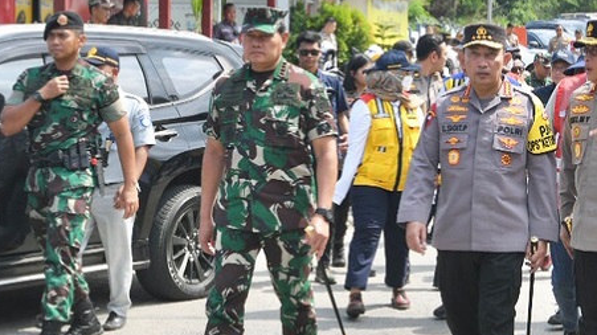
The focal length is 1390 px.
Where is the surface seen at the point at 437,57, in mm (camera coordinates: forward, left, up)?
(10277, -1027, 812)

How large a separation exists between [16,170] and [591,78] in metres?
3.70

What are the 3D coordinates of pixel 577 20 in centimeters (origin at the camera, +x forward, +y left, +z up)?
(4958, -999, 526)

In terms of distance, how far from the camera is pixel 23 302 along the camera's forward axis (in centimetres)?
1001

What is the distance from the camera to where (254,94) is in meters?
6.56

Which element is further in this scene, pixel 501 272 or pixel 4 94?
pixel 4 94

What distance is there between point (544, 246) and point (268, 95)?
4.83 ft

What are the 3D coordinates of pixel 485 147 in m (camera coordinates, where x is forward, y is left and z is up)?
(6.48, -0.87, 0.09)

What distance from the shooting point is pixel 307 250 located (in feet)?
21.9

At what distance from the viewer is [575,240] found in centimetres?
658

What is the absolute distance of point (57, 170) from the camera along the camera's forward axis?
7805 millimetres

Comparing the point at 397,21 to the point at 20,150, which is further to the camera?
the point at 397,21

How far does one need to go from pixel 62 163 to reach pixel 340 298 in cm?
323

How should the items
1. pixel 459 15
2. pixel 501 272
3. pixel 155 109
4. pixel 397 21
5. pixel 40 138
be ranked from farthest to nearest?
pixel 459 15, pixel 397 21, pixel 155 109, pixel 40 138, pixel 501 272

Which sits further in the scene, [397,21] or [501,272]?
[397,21]

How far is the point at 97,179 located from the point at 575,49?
2840 mm

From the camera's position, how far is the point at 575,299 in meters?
8.11

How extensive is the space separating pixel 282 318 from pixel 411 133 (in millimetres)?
3081

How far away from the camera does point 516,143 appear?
6.45 meters

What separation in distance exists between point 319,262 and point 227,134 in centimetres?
190

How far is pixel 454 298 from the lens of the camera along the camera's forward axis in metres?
6.55

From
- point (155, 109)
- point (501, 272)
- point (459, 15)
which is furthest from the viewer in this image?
point (459, 15)

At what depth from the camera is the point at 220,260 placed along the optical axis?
21.7 feet
